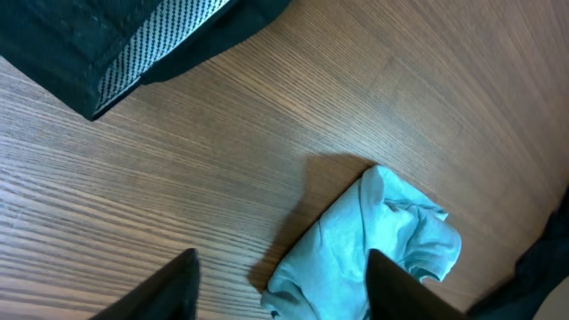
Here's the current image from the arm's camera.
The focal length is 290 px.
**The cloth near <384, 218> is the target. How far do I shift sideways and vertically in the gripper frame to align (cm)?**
10.8 cm to the right and 12.2 cm down

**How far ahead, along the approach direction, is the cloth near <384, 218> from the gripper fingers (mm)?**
approx. 184 mm

